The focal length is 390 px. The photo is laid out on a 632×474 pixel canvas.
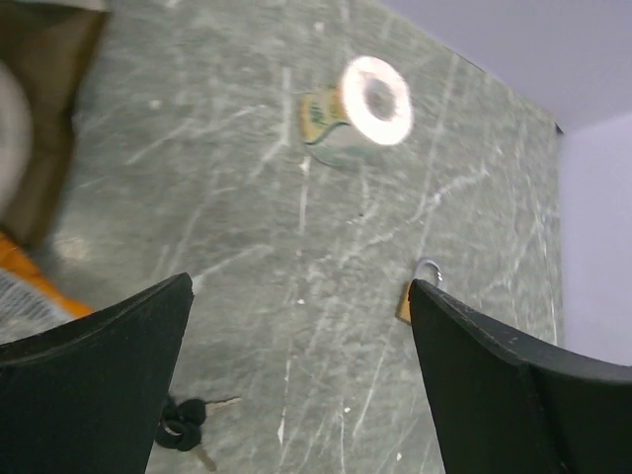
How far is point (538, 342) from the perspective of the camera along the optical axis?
0.087 metres

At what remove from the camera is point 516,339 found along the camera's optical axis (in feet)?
0.288

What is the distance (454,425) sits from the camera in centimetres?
10.0

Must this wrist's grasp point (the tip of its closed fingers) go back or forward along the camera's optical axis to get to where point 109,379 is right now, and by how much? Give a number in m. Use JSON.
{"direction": "back", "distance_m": 0.059}

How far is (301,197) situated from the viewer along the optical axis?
462 mm

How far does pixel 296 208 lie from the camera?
457mm

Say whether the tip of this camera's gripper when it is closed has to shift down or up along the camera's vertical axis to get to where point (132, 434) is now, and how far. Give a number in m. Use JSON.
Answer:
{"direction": "down", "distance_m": 0.035}

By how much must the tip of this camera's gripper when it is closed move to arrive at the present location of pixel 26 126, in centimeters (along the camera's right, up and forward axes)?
(-20.4, 10.0, 12.9)

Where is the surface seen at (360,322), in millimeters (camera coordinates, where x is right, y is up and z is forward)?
(58, -104, 486)

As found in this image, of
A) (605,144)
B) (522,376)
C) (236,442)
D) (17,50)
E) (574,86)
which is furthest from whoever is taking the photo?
(605,144)

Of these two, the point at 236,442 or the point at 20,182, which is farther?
the point at 236,442

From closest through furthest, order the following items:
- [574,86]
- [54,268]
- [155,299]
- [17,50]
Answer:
[155,299]
[17,50]
[54,268]
[574,86]

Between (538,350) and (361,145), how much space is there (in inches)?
14.25

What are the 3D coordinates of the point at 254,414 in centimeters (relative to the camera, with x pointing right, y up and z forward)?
(-6.3, -18.1, 39.9)

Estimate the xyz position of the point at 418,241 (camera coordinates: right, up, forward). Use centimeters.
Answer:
(14.9, -0.3, 55.8)

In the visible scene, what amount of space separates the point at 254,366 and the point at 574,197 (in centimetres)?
77.3

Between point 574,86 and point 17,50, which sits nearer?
point 17,50

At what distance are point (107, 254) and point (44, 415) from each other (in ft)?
1.014

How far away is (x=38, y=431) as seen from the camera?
6.8 centimetres

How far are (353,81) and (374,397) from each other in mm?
373

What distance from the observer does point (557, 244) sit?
769mm

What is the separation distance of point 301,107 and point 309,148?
0.052 metres

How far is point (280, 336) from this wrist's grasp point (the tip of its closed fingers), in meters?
0.292

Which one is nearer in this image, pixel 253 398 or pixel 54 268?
pixel 54 268

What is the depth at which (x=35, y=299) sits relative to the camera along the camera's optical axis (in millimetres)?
256

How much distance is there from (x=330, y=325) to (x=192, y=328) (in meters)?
0.163

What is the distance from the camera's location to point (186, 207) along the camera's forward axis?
0.388 metres
